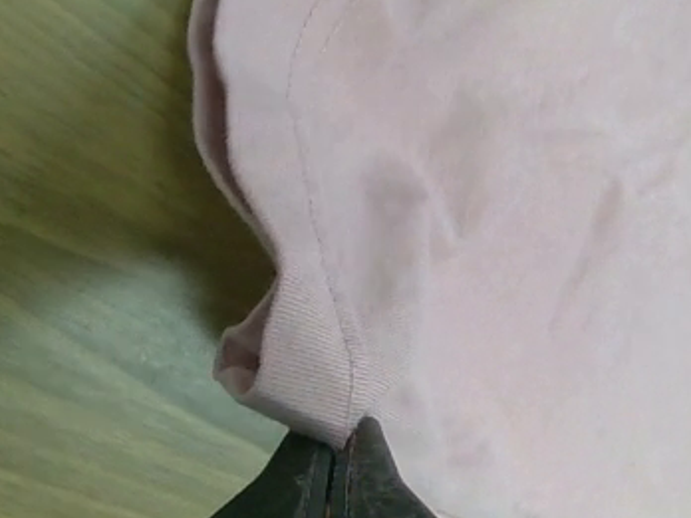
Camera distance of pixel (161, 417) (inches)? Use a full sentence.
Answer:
The estimated depth of pixel (161, 417) from the camera is 7.3 inches.
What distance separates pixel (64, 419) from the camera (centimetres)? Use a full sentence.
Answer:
From where the picture was taken, pixel (64, 419) is about 17.4 centimetres away.
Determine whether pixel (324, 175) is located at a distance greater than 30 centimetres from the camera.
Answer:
No.
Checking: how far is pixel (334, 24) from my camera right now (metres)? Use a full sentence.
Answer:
The depth of pixel (334, 24) is 0.170 metres.
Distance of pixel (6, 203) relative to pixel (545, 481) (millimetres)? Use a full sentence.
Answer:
Measured point to point, pixel (545, 481) and pixel (6, 203) are 181 millimetres apart.
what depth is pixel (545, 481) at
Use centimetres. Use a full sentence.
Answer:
Pixel (545, 481) has a depth from the camera of 24.6 centimetres.
